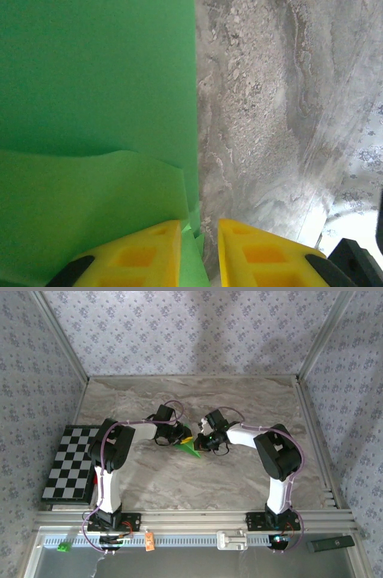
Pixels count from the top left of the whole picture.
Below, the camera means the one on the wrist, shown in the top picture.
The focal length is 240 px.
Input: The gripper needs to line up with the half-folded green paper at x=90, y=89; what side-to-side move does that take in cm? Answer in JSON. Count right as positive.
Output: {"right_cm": -2.4}
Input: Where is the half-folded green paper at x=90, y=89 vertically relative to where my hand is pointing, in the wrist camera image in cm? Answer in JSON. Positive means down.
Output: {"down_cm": -6.0}
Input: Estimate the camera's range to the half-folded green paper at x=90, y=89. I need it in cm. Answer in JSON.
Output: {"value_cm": 5.2}
